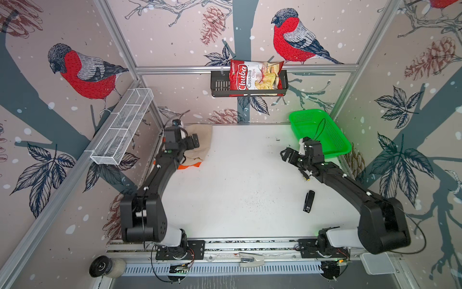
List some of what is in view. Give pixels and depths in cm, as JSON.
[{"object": "red cassava chips bag", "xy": [247, 78], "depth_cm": 89.3}, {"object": "grey clip tool", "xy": [247, 259], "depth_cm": 70.8}, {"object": "tape roll", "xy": [100, 266], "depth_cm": 61.9}, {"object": "white wire mesh shelf", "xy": [110, 149], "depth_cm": 70.8}]
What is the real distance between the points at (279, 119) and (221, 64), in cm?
55.7
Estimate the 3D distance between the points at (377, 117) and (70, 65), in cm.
126.3
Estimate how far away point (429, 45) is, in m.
0.597
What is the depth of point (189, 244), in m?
0.756
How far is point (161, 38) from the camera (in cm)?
85.4
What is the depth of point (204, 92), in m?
1.090
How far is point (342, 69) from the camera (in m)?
0.940
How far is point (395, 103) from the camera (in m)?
0.731
